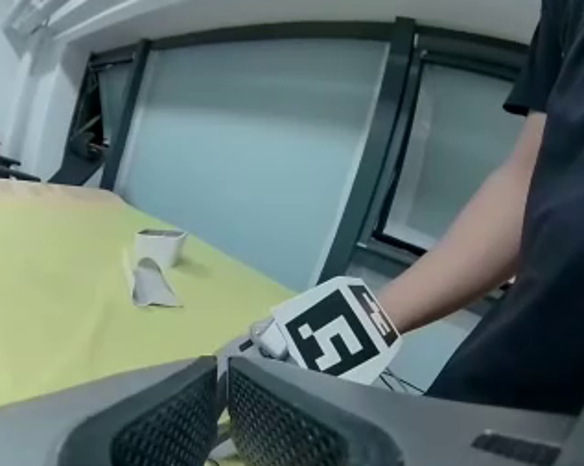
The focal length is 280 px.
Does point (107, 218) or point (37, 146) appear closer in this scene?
point (107, 218)

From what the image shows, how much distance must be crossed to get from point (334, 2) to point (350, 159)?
2.096 feet

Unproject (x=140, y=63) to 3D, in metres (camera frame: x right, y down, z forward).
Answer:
(-1.023, -1.237, 1.590)

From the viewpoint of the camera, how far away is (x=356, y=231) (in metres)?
1.025

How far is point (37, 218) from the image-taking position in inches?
22.78

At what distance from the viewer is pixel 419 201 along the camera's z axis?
47.39 inches

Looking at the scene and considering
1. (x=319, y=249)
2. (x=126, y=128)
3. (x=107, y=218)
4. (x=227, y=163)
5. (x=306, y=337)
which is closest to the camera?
(x=306, y=337)

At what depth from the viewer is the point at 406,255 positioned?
1.011 meters

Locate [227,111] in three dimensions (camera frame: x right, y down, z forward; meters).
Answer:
(-0.316, -0.640, 1.350)

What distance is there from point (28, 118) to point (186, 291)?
3156 millimetres

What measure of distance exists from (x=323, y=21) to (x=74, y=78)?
2.383 metres

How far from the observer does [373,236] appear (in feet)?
3.559

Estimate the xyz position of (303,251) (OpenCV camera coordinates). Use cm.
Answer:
(4.8, 7.8, 120.1)

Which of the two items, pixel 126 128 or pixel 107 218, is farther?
pixel 126 128

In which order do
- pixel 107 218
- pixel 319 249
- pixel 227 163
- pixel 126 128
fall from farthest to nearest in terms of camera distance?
pixel 126 128, pixel 227 163, pixel 319 249, pixel 107 218

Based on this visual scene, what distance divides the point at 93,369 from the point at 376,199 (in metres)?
0.975

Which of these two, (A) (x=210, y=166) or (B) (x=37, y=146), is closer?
(A) (x=210, y=166)

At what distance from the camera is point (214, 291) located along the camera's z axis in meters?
0.623

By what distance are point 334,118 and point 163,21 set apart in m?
1.219

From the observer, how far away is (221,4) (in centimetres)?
107.2

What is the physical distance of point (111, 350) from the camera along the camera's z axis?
1.008 feet

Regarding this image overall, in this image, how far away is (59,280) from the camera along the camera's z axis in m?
0.385

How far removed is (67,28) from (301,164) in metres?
2.689
